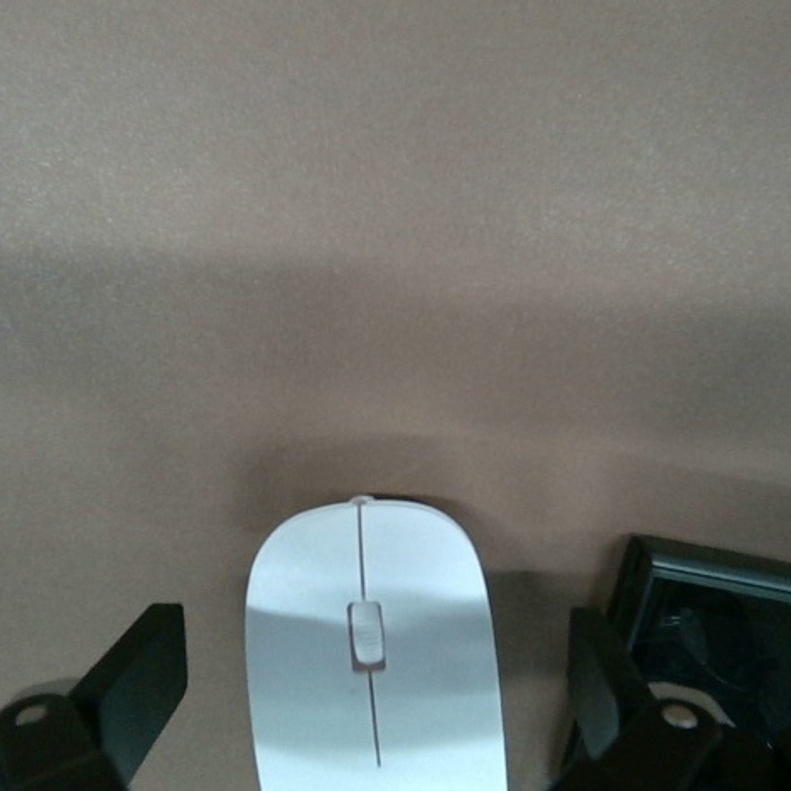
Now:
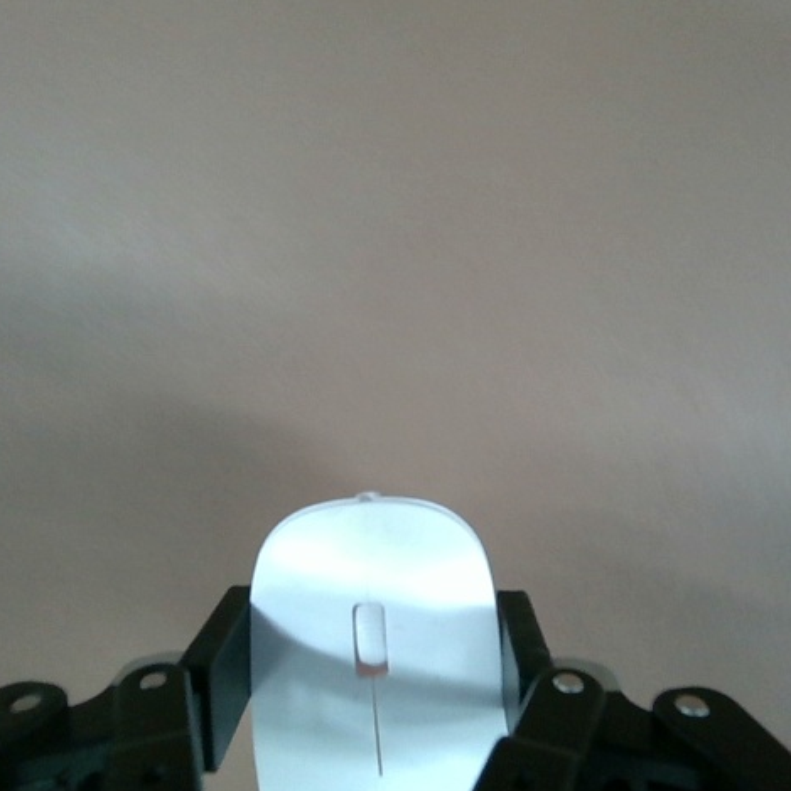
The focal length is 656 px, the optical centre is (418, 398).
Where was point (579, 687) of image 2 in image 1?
on the gripper
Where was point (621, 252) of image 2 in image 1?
out of view
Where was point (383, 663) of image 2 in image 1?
moved
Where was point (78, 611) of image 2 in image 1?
out of view
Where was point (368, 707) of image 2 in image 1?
moved
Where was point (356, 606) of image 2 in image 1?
moved
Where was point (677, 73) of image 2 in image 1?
out of view
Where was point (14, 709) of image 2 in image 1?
on the gripper
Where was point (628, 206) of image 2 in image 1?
out of view
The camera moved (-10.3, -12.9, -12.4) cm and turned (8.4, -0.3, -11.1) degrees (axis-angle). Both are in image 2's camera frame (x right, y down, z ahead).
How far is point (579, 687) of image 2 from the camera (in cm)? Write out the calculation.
Same point in image 1: it moves with the camera, so can't triangulate
Estimated depth ≈ 11.3 cm
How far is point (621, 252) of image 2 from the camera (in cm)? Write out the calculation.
Same point in image 1: out of view, so can't triangulate
Estimated depth ≈ 26.6 cm
